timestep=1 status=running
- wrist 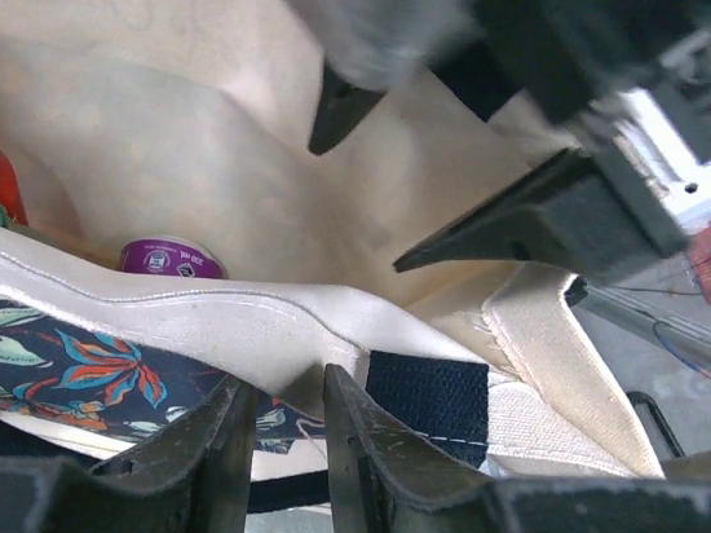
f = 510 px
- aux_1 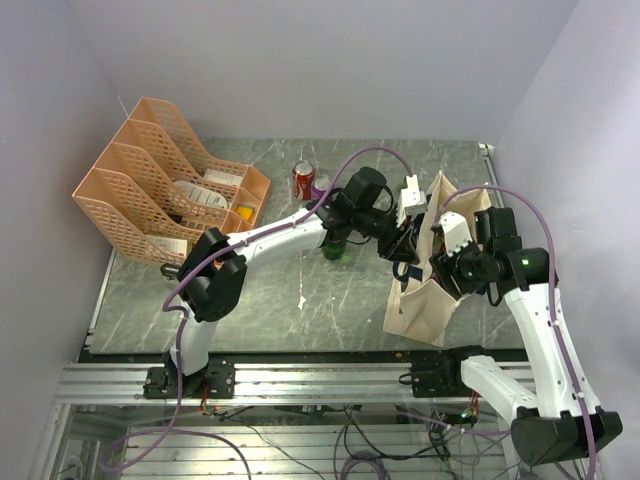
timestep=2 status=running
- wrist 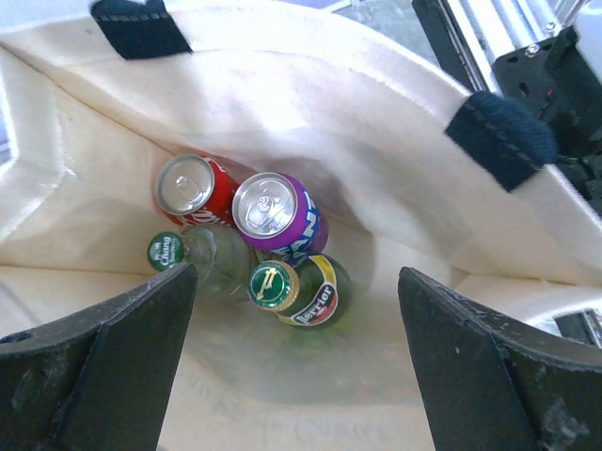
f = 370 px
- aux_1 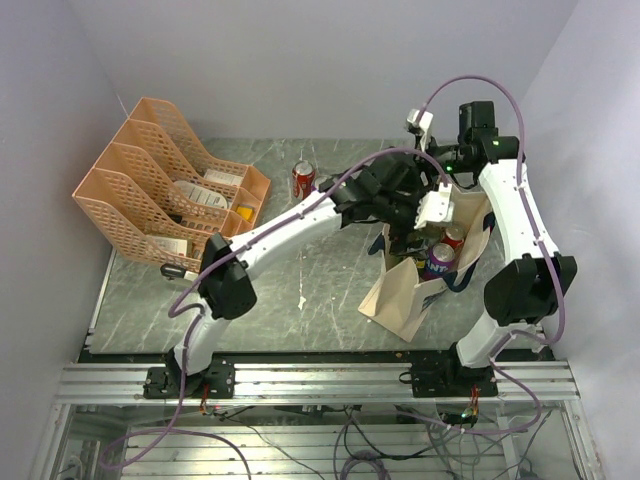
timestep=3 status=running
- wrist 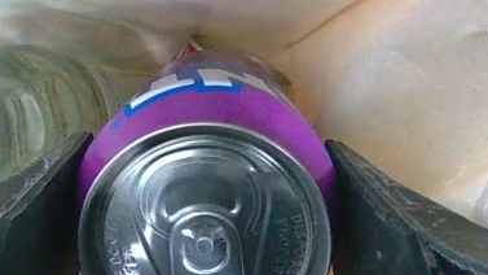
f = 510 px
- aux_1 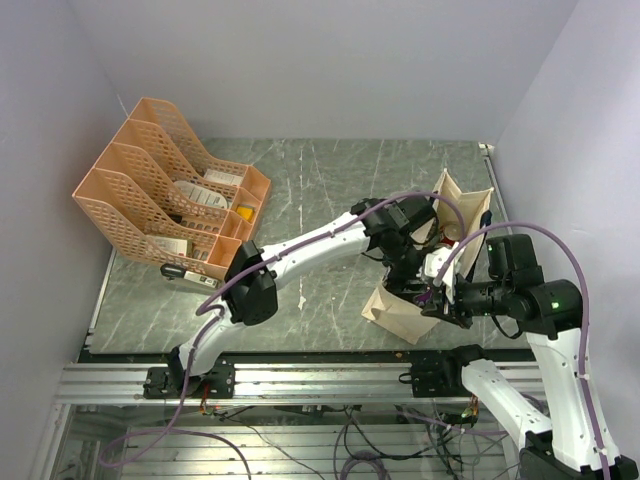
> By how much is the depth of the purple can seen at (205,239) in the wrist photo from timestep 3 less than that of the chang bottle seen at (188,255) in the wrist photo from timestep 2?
5.5 inches
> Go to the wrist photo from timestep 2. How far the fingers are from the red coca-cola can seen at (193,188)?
7.6 inches
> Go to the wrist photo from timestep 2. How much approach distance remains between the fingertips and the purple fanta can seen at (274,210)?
4.5 inches
